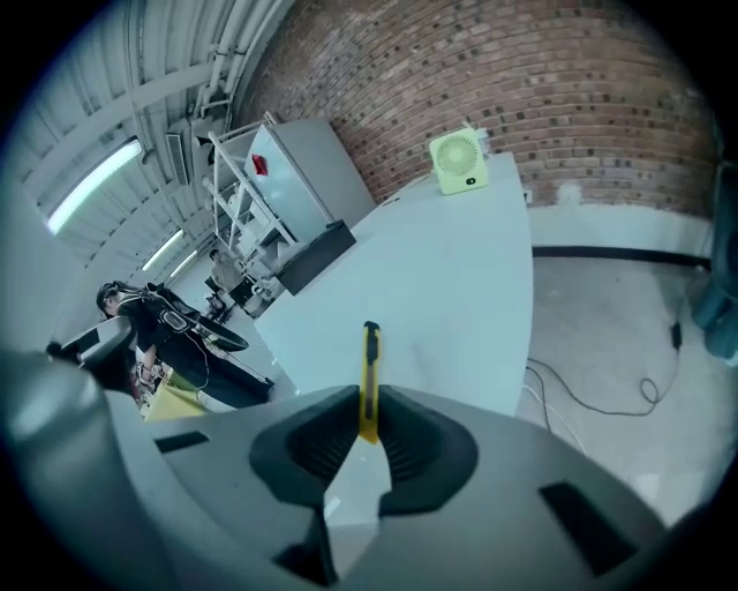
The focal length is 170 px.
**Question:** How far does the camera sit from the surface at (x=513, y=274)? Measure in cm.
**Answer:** 16.6 cm

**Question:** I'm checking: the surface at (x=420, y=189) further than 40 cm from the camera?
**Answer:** yes

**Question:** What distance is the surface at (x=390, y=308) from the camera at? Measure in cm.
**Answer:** 23.3 cm

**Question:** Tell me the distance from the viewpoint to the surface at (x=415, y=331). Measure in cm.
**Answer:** 18.7 cm

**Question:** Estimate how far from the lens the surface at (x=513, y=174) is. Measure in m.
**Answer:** 0.347 m

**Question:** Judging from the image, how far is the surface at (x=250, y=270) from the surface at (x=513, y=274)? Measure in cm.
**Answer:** 319.4 cm

